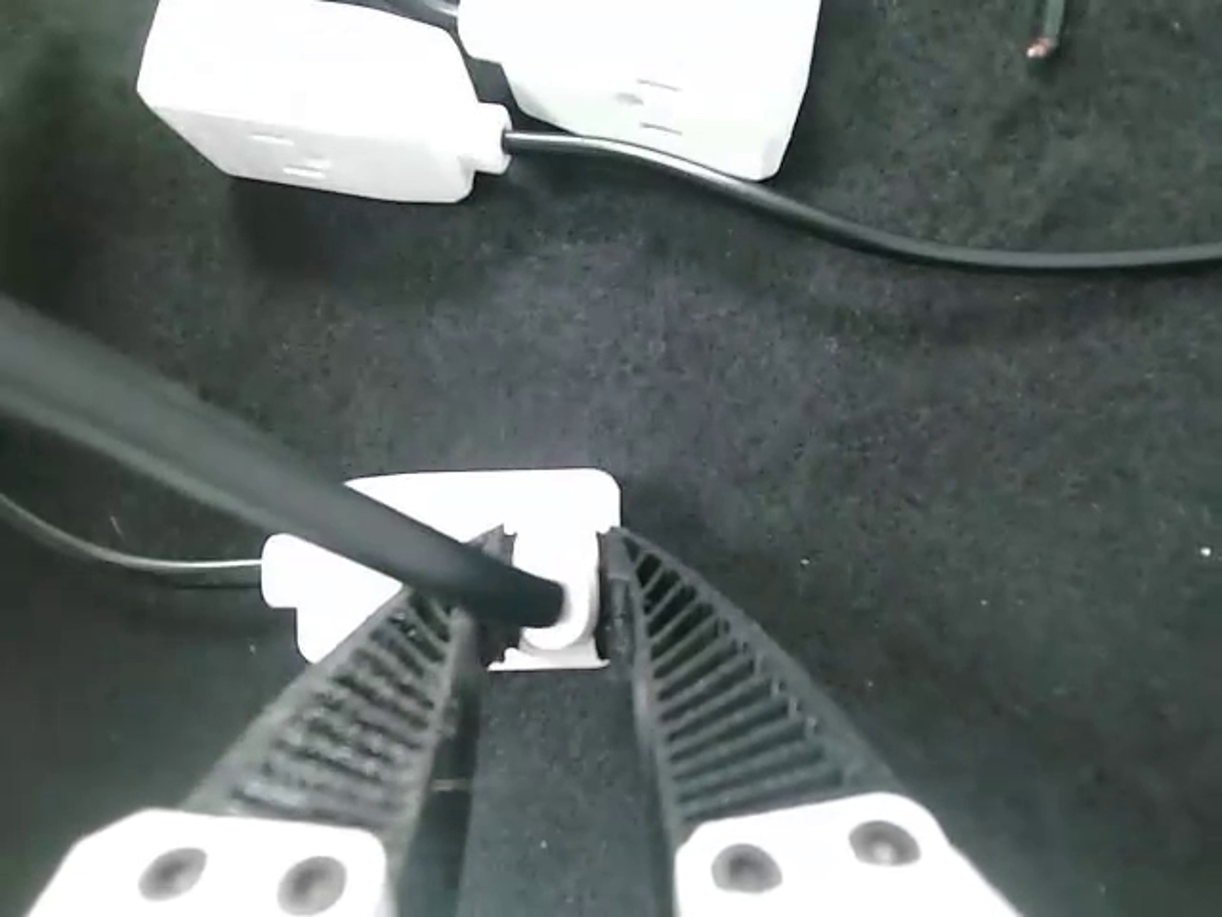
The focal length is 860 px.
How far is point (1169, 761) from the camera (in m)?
0.128
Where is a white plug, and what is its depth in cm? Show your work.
Location: (333, 96)
Edge pixels: (142, 67), (508, 124)
Apparent size = sqrt((508 - 142)**2 + (124 - 67)**2) = 370 px
Actual size ~ 5.6 cm
Distance from the camera = focal length * actual size / apparent size = 860 * 5.6 / 370 = 13.0 cm
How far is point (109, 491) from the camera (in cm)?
15.3
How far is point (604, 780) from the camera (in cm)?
13.7
